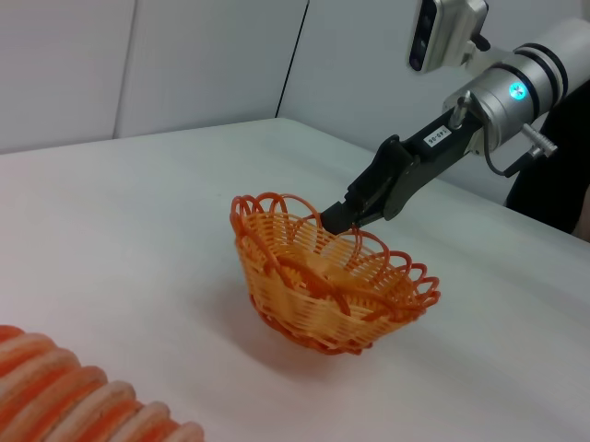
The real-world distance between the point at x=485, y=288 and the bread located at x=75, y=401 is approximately 393 millimetres.
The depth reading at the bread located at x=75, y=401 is 198 millimetres.
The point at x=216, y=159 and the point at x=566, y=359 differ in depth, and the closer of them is the point at x=566, y=359.
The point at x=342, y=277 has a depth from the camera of 360 millimetres.
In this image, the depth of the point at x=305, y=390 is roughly 308 millimetres.
